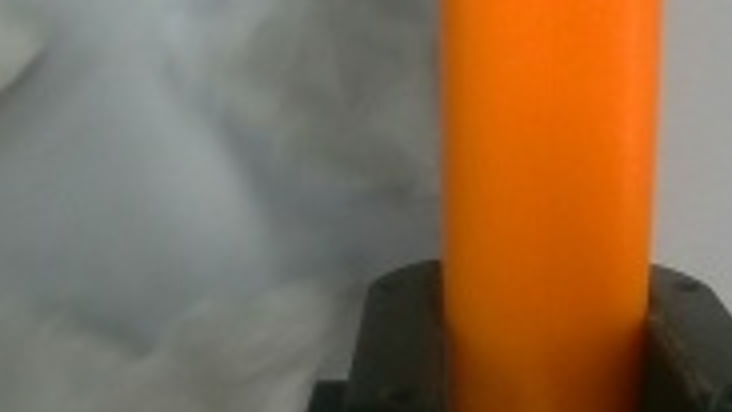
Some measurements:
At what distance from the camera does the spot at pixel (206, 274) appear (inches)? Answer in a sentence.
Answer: Seen from the camera, the spot at pixel (206, 274) lies at a depth of 5.9 in.
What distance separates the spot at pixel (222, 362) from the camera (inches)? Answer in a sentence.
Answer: The spot at pixel (222, 362) sits 5.9 in from the camera.
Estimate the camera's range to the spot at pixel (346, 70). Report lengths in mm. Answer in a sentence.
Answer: From the lens, the spot at pixel (346, 70) is about 156 mm away.
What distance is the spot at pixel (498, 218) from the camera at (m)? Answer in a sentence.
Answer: Relative to the camera, the spot at pixel (498, 218) sits at a depth of 0.086 m.
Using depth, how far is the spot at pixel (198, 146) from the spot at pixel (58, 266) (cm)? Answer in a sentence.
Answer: The spot at pixel (58, 266) lies at a distance from the spot at pixel (198, 146) of about 3.0 cm.
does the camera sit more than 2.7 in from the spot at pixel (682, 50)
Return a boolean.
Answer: True
